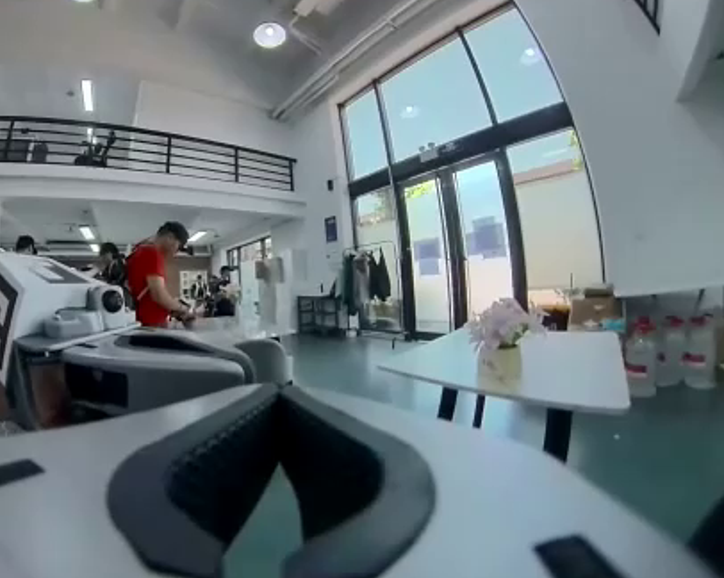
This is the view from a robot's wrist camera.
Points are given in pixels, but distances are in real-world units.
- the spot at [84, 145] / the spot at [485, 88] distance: 565 cm
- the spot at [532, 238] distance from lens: 310 cm
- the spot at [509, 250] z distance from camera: 331 cm
